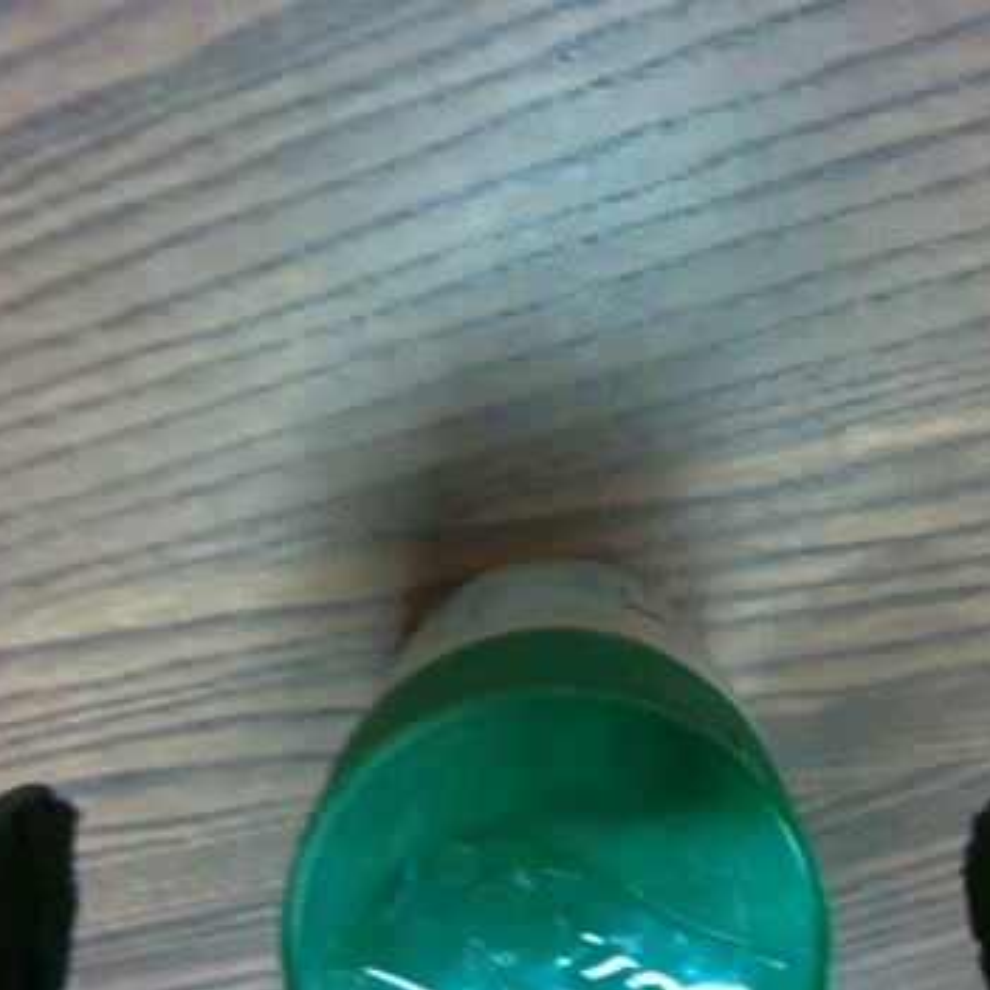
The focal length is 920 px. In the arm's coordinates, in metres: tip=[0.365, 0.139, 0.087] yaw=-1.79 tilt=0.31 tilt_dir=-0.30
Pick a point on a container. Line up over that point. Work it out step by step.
Container: pixel (557, 864)
Going straight down, the gripper lands at: (543, 839)
Offset right in the picture ~ 0.001 m
Offset up in the picture ~ -0.001 m
Picture right, in the arm's axes = (cos(yaw), sin(yaw)) = (cos(-1.79), sin(-1.79)) = (-0.217, -0.976)
Picture up, in the arm's axes = (-sin(yaw), cos(yaw)) = (0.976, -0.217)
Move = offset right * picture right + offset up * picture up = 0.001 * (-0.217, -0.976) + (-0.001) * (0.976, -0.217) = (-0.001, -0.001) m
New position = tip + move = (0.365, 0.139) + (-0.001, -0.001) = (0.364, 0.138) m
Length of the move = sqrt((-0.001)**2 + (-0.001)**2) = 0.001 m
Lined up already (within 0.02 m)? 0.001 < 0.02, so yes
